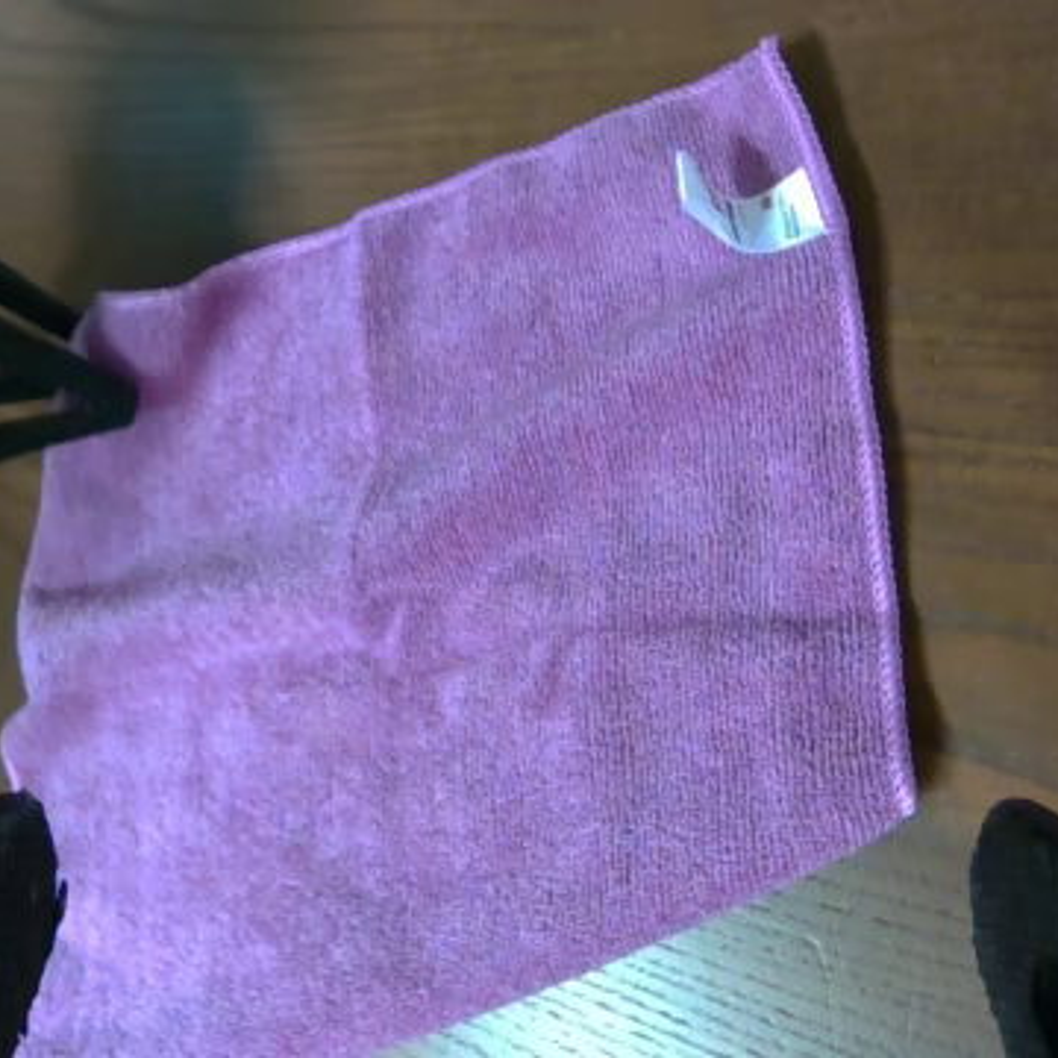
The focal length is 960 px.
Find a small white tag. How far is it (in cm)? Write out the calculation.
Pixel: (768, 221)
Endpoints: (680, 198), (820, 216)
Size in pixels = √((820 - 680)² + (216 - 198)²) = 141 px
True size ≈ 3.4 cm
Distance = focal length × true size / size in pixels = 960 × 3.4 / 141 = 23.1 cm
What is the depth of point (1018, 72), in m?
0.21
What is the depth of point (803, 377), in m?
0.22
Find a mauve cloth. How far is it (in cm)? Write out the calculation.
Pixel: (462, 671)
Endpoints: (285, 244), (567, 976)
Size in pixels = √((567 - 285)² + (976 - 244)²) = 784 px
True size ≈ 22.9 cm
Distance = focal length × true size / size in pixels = 960 × 22.9 / 784 = 28.0 cm
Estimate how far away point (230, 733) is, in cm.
29.6
